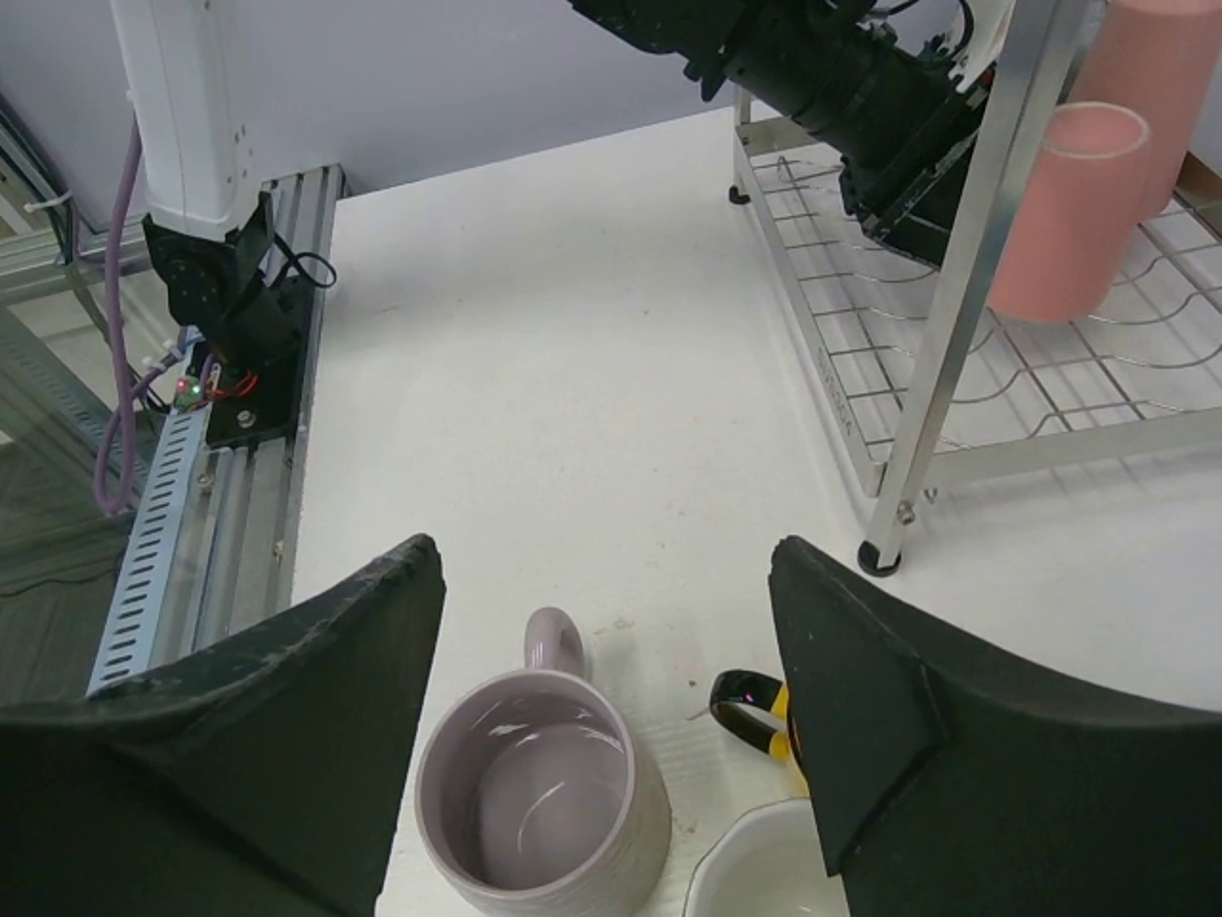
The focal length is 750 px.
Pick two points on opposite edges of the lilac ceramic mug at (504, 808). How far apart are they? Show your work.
Physical size ~ 8.9 cm
Edges: (430, 852), (631, 735)
Size in the image = sqrt((631 - 430)**2 + (852 - 735)**2) = 233 px
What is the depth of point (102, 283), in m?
0.817
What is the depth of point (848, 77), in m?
0.381
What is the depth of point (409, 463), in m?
0.525
